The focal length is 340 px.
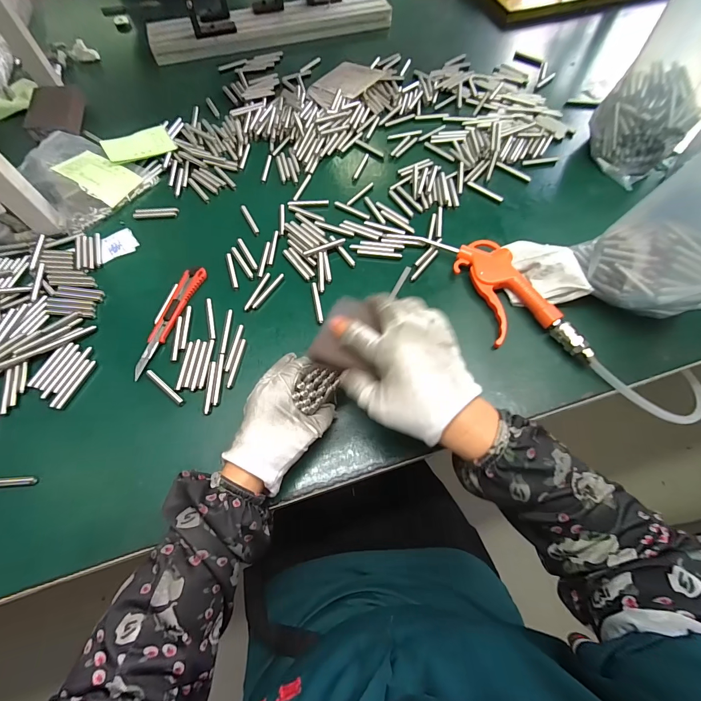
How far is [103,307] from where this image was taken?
0.425 metres

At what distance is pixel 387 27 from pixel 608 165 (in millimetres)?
568

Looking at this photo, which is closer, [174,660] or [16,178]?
[174,660]

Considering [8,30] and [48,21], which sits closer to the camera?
[8,30]

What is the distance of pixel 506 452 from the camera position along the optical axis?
252mm

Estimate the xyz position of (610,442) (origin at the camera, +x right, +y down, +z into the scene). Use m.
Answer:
(1.023, 0.363, 1.342)

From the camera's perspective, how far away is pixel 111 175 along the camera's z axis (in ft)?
1.645

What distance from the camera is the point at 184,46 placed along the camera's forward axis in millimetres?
672

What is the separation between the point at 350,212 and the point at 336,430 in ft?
1.020

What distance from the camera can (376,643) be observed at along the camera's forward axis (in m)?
0.261

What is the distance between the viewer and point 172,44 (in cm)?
67.0

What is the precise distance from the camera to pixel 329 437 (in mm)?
351

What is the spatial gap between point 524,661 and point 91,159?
0.748 meters

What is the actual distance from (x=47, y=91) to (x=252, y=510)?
31.28 inches

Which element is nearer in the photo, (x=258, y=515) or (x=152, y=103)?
(x=258, y=515)

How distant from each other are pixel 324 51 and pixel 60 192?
1.864 feet

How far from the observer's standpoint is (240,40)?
680mm

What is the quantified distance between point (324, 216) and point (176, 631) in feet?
1.519

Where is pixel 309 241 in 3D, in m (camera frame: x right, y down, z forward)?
(-0.056, -0.146, 0.457)

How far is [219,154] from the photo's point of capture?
55.0 centimetres

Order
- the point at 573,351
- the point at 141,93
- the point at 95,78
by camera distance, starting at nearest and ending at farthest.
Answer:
the point at 573,351 < the point at 95,78 < the point at 141,93

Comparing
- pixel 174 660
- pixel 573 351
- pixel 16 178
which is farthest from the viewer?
pixel 16 178

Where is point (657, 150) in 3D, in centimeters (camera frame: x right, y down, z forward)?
(44.2, -28.7, 49.0)
